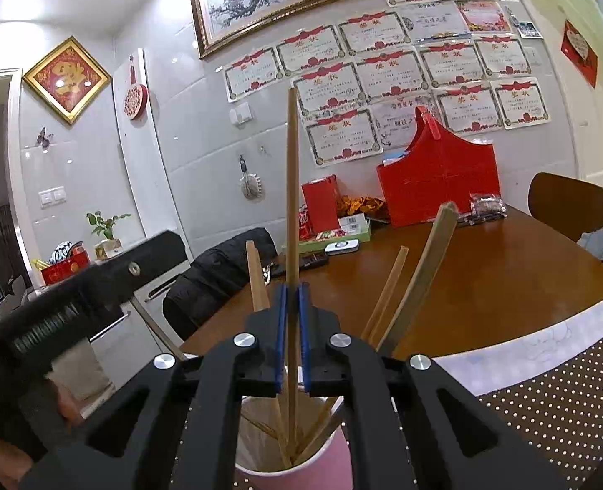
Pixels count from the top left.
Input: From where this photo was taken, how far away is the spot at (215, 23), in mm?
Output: Measured from the camera, the spot at (215, 23) is 955 mm away.
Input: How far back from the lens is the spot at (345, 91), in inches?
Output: From the viewpoint of this photo, the spot at (345, 91) is 36.6 in away.
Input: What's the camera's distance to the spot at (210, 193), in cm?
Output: From where the picture was taken, the spot at (210, 193) is about 124.8 cm away.
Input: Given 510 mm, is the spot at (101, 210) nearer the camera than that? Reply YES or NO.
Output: NO
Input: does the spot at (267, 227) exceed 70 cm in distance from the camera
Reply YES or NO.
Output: YES
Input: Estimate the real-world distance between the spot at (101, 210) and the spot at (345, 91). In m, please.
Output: The spot at (101, 210) and the spot at (345, 91) sit about 1.428 m from each other.
